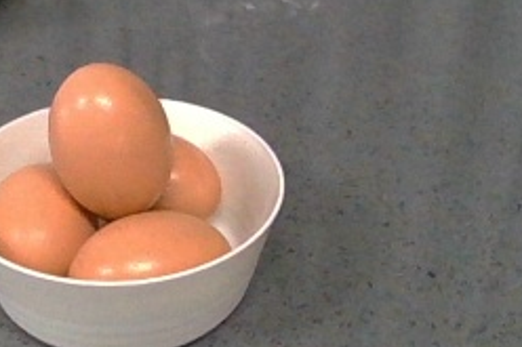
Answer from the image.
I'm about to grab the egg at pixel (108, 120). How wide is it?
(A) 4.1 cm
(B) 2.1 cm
(A) 4.1 cm
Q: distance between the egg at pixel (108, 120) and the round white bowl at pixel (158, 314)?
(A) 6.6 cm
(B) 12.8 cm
(A) 6.6 cm
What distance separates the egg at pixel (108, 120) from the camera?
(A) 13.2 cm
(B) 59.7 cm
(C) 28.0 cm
(C) 28.0 cm
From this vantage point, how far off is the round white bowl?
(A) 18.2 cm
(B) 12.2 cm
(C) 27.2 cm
(C) 27.2 cm
